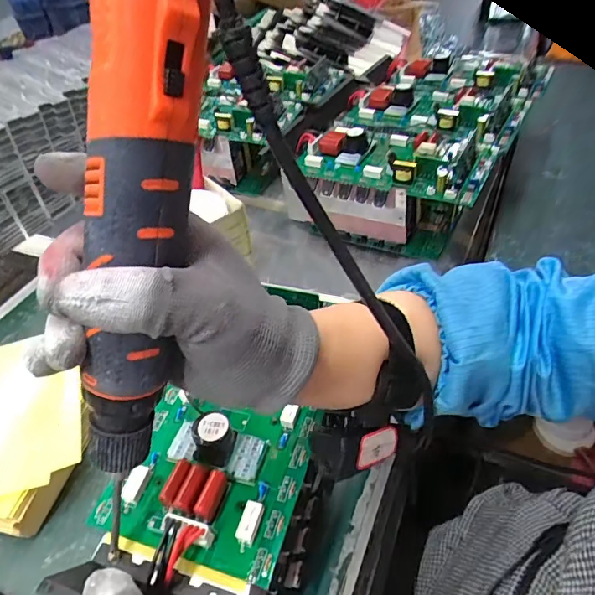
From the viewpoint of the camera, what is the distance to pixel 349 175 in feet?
1.90

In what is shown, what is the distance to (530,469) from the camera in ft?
2.74

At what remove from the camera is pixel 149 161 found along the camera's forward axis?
168mm

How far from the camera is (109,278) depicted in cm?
17.4

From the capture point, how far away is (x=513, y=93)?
2.238ft

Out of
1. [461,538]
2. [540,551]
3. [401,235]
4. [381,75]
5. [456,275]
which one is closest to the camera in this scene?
[456,275]

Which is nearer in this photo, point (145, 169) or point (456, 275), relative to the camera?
point (145, 169)

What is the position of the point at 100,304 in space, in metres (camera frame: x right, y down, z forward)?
(-0.072, 0.003, 0.171)

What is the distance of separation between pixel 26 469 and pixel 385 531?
0.30 metres

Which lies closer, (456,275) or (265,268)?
(456,275)

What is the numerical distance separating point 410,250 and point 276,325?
426 mm

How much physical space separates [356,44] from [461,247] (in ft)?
2.57

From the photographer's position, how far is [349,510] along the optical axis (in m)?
0.38

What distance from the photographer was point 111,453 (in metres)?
0.23

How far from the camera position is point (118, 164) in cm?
16.7

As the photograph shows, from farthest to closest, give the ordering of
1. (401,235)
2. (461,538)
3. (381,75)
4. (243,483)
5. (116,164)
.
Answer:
(381,75)
(401,235)
(461,538)
(243,483)
(116,164)

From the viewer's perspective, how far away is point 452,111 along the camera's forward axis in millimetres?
643

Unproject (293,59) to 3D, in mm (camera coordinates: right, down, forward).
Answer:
(-8, -492, 970)

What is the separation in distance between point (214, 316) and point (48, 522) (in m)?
0.32

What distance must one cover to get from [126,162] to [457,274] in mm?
251

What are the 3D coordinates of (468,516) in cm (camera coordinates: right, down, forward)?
(19.8, 25.4, 54.5)

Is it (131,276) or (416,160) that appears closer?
(131,276)

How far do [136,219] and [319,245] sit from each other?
46.4cm
